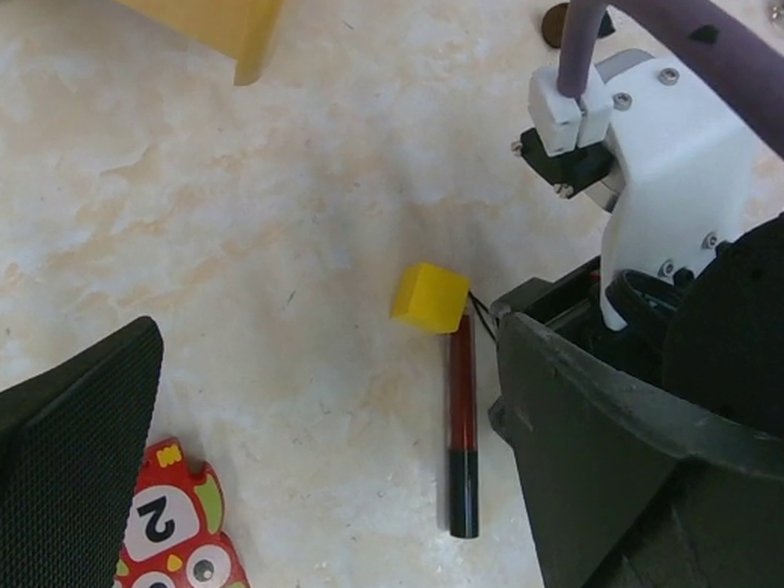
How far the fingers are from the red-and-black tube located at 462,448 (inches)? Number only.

7.0

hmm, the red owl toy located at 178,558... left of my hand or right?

left

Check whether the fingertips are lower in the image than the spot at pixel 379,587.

no

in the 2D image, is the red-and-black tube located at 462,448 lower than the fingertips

yes

